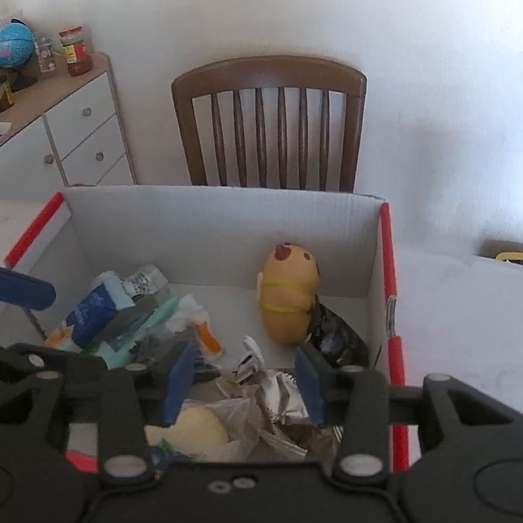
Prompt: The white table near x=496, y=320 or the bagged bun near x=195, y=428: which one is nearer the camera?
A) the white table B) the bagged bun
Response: B) the bagged bun

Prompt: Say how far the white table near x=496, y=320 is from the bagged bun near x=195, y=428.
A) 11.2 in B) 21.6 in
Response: A) 11.2 in

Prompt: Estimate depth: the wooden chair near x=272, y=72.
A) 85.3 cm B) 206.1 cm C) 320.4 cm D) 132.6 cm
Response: A) 85.3 cm

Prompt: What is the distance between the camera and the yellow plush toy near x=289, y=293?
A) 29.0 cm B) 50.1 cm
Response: A) 29.0 cm

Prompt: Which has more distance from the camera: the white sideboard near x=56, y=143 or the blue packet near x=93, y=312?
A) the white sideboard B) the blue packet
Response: A) the white sideboard

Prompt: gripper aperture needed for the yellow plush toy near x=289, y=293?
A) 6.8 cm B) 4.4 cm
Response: B) 4.4 cm

